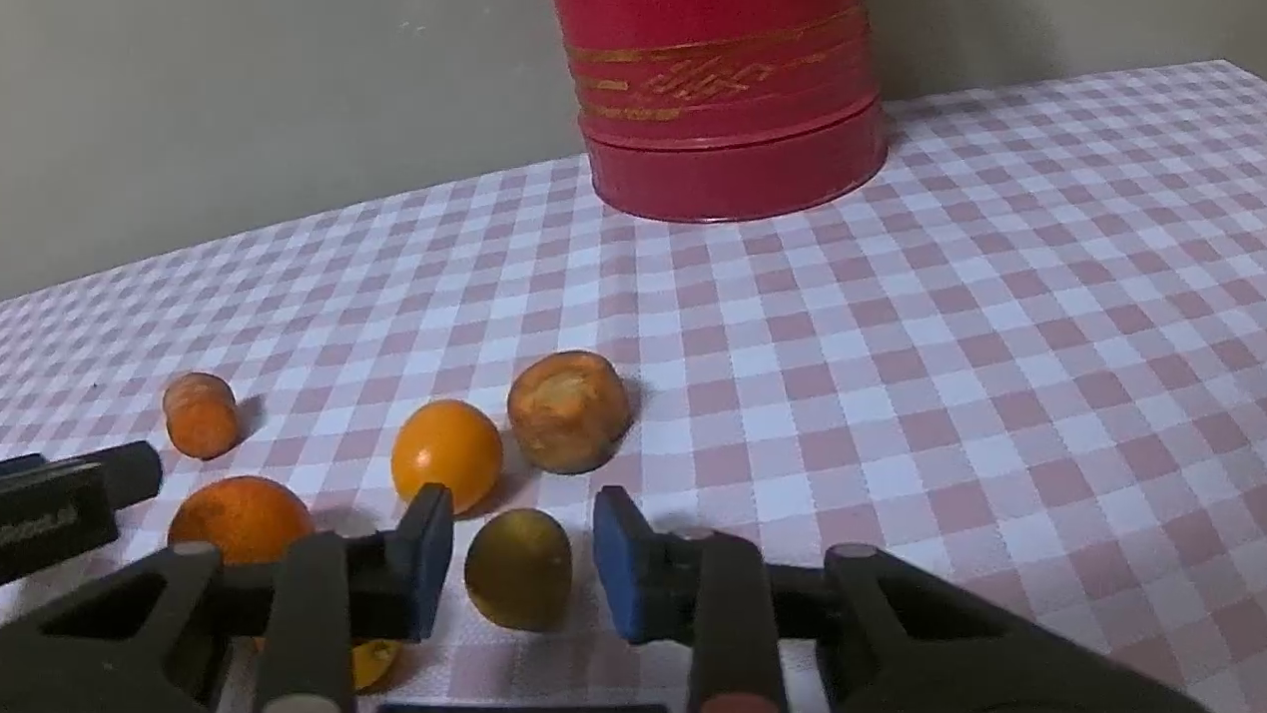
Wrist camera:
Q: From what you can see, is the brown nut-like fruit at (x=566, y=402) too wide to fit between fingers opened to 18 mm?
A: yep
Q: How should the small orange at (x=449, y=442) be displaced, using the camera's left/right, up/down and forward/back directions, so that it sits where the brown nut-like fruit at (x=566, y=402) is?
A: right by 31 mm / up by 10 mm / forward by 6 mm
